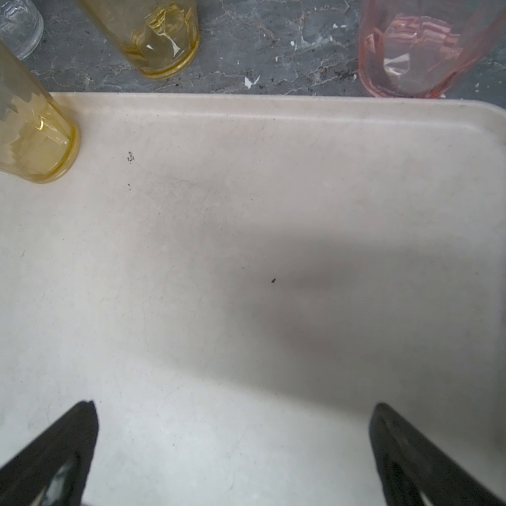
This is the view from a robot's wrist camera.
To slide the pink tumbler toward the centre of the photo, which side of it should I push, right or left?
right
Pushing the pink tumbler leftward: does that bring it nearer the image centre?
yes
